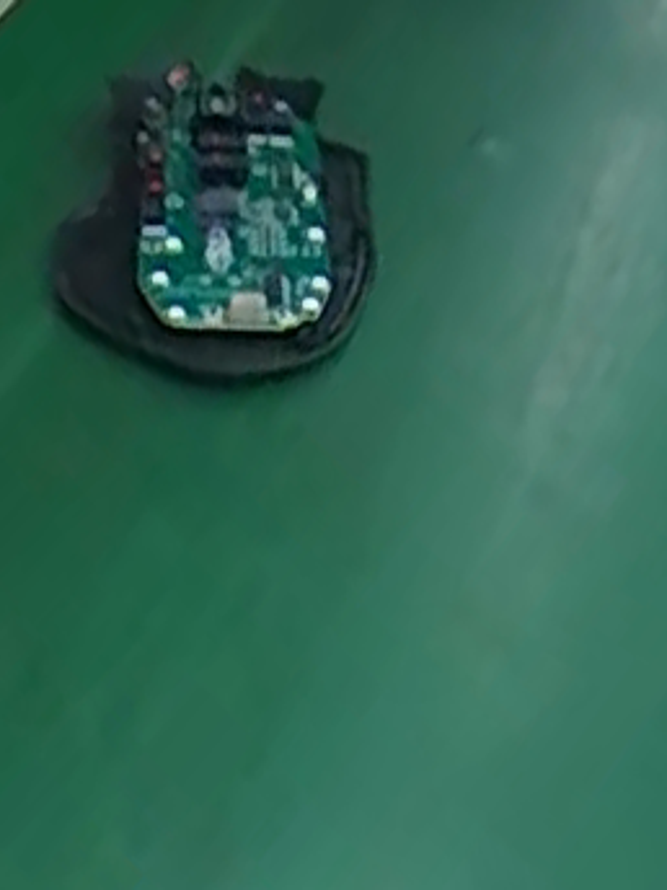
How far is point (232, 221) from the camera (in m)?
0.38
